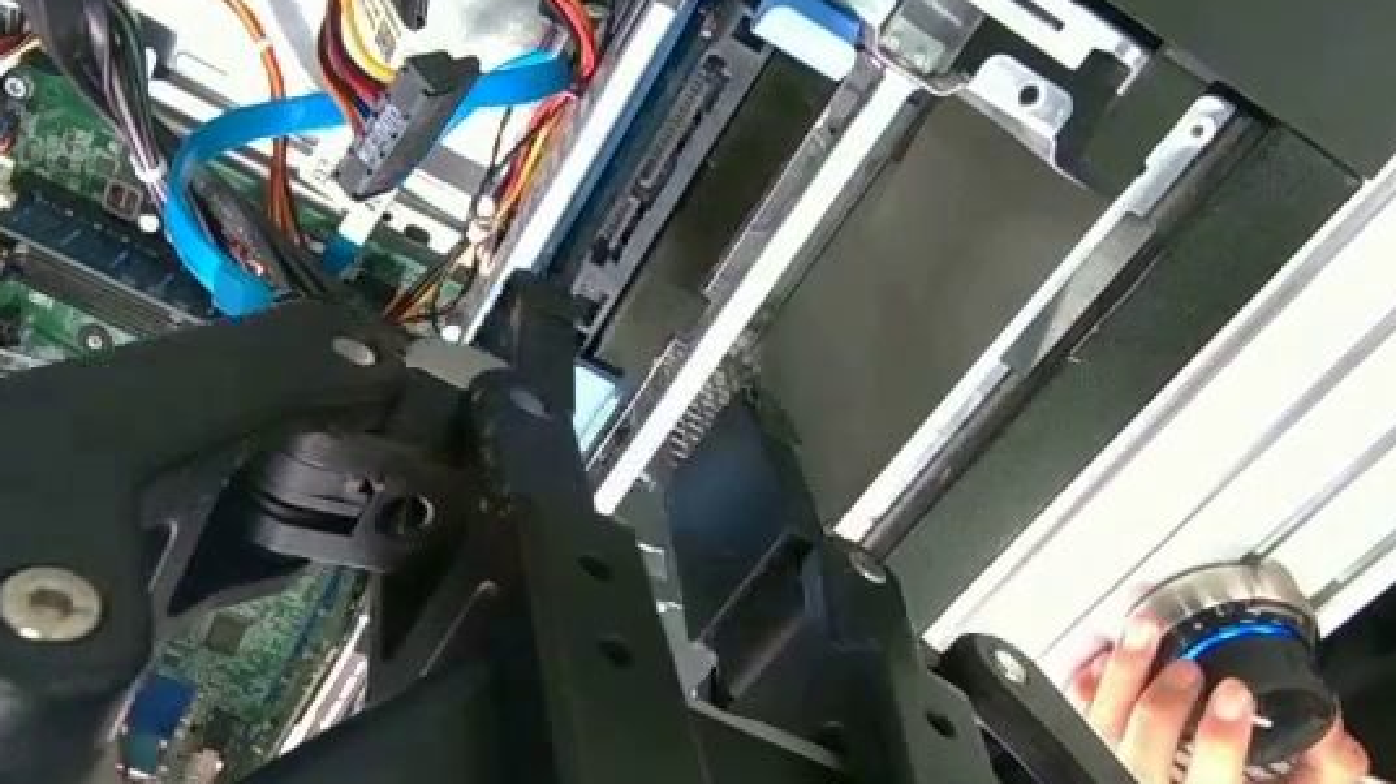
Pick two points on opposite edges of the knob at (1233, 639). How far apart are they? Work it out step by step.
Physical size ≈ 7.6 cm
Endpoints: (1208, 567), (1276, 761)
Size in pixels = √((1276 − 1208)² + (761 − 567)²) = 206 px
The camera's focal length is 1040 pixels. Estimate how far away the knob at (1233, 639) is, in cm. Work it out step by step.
Depth = focal length × physical size ÷ size in pixels = 1040 × 7.6 ÷ 206 = 38.4 cm
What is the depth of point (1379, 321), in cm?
35.5
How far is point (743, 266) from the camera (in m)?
0.188
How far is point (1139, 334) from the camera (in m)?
0.168
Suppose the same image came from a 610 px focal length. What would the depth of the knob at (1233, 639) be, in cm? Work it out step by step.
Depth = focal length × physical size ÷ size in pixels = 610 × 7.6 ÷ 206 = 22.5 cm
